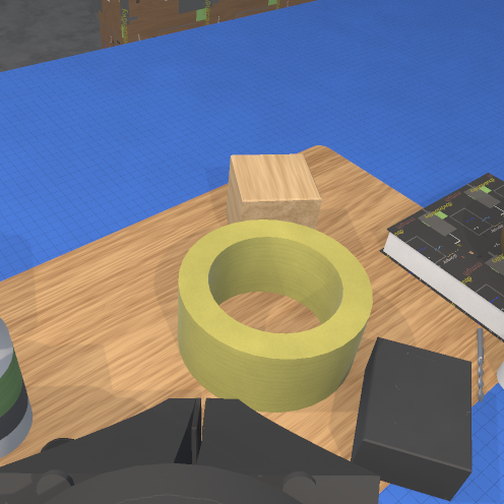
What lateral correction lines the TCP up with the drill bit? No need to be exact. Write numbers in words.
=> six inches right
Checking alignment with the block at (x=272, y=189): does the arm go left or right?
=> right
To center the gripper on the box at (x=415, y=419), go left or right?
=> right
